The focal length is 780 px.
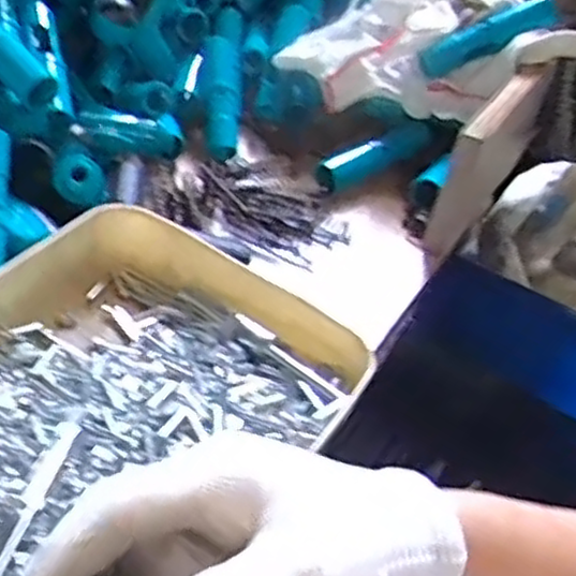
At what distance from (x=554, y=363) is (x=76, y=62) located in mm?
556

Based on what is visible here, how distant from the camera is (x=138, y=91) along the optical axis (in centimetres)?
69.1

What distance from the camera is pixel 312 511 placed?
0.263 metres

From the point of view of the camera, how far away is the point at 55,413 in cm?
43.0

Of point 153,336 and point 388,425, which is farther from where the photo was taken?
point 388,425

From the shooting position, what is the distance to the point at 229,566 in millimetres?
248

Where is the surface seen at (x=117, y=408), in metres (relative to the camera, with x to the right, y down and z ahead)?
(-0.096, 0.067, 0.427)

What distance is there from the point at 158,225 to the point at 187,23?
0.312 m

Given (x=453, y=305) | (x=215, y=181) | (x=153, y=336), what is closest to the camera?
(x=153, y=336)

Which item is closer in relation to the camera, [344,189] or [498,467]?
[344,189]

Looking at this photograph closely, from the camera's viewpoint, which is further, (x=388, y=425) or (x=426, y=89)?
(x=388, y=425)

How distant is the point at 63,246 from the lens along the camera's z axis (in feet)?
1.656

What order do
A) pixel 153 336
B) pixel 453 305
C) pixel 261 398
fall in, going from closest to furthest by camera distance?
pixel 261 398 < pixel 153 336 < pixel 453 305

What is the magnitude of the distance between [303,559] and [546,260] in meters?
0.943

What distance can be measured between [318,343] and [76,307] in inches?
6.61

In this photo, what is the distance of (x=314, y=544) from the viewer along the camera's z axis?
254 millimetres

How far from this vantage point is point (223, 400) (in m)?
0.437

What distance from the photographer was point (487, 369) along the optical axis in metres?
0.885

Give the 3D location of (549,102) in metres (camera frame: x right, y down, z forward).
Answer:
(0.244, -0.176, 0.768)

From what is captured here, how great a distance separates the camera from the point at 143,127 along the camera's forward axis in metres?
0.643

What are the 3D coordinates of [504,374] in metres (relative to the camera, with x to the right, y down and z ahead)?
(0.232, 0.094, 0.881)

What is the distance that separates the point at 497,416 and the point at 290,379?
0.461 m

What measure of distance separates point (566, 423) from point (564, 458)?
38 mm
